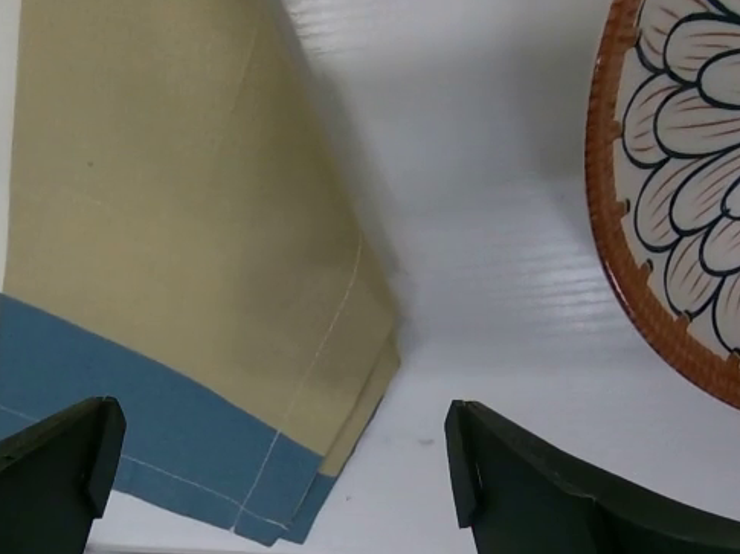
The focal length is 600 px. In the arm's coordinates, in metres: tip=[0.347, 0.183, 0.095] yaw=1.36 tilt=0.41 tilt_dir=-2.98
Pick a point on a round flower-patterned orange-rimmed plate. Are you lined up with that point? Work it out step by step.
Round flower-patterned orange-rimmed plate: pixel (682, 122)
Where the gripper would land: (324, 289)
Gap right in the image ≈ 0.101 m
Gap up in the image ≈ 0.063 m
Image right, in the arm's axes = (cos(yaw), sin(yaw)) = (cos(1.36), sin(1.36)) = (0.209, 0.978)
Image up, in the arm's axes = (-sin(yaw), cos(yaw)) = (-0.978, 0.209)
Move = gap right * image right + gap up * image up = 0.101 * (0.209, 0.978) + 0.063 * (-0.978, 0.209) = (-0.041, 0.112) m
Target = tip + move = (0.347, 0.183) + (-0.041, 0.112) = (0.306, 0.295) m
Length of the move = sqrt((-0.041)^2 + 0.112^2) = 0.119 m
Lined up (within 0.02 m)? 0.119 >= 0.02, so no
